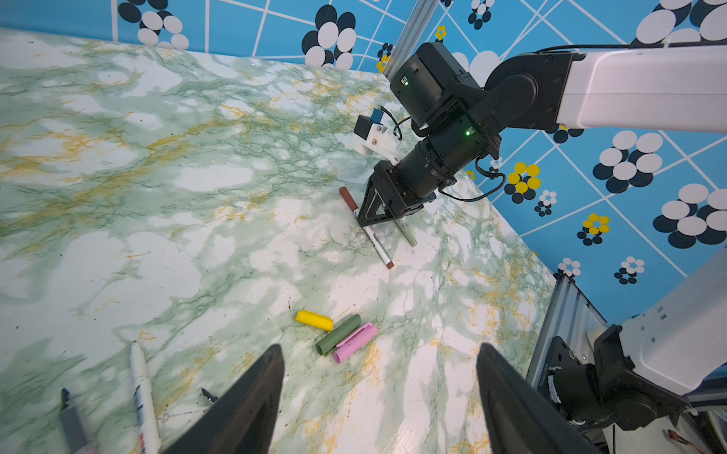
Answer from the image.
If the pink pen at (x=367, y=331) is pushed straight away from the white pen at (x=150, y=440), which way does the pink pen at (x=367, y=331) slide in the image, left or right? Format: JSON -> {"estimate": "right"}
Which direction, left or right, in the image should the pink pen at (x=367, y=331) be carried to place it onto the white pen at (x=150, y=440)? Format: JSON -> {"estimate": "left"}
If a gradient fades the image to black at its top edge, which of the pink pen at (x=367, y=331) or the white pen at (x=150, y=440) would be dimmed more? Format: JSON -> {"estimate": "the pink pen"}
